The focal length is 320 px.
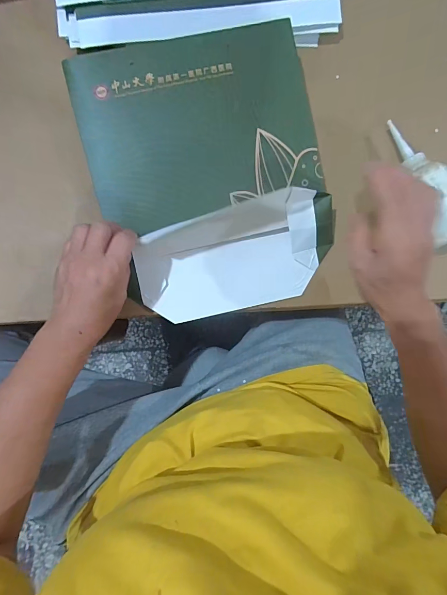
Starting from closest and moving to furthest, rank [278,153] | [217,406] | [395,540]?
[395,540] → [217,406] → [278,153]

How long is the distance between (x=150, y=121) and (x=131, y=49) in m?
0.08

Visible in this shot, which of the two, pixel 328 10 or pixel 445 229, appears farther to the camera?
pixel 328 10

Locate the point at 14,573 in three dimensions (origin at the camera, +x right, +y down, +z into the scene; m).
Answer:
(-0.157, 0.207, 0.243)

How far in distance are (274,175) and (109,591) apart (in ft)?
1.28

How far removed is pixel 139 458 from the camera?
1.079 ft

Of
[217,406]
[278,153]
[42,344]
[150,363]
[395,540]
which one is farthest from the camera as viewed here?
[150,363]

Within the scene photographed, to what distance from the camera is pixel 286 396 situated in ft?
1.17

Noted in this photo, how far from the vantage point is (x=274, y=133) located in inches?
14.93

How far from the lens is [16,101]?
40.9 cm

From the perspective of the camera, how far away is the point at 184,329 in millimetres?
1035

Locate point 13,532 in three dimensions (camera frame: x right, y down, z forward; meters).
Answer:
(-0.187, 0.210, 0.289)

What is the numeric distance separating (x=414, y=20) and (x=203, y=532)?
0.67 meters

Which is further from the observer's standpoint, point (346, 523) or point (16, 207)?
point (16, 207)

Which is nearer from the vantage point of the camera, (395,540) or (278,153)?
(395,540)

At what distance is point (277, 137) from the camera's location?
0.38 meters

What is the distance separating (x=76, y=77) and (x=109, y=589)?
45.4 centimetres

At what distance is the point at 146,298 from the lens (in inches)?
15.26

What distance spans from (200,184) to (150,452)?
303 millimetres

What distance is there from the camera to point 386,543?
0.18 meters

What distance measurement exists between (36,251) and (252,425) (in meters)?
0.33

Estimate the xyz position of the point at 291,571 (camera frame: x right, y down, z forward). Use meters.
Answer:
(0.036, 0.143, 0.169)

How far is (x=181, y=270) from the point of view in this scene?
0.40 meters
